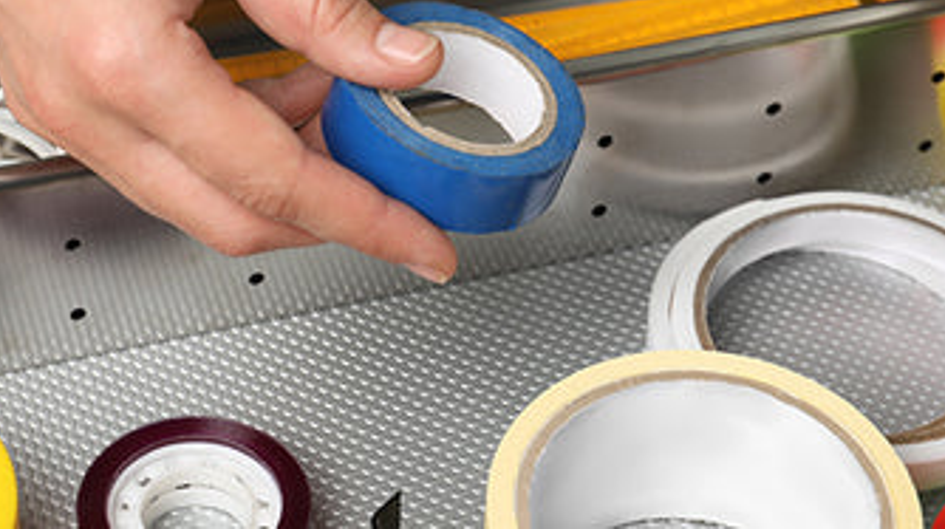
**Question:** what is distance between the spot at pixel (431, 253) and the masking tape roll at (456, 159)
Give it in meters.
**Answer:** 0.04

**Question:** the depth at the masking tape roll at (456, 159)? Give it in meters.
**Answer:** 0.63

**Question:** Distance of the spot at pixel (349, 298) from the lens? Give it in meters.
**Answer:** 0.77

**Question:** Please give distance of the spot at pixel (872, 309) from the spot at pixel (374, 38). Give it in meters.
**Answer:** 0.20

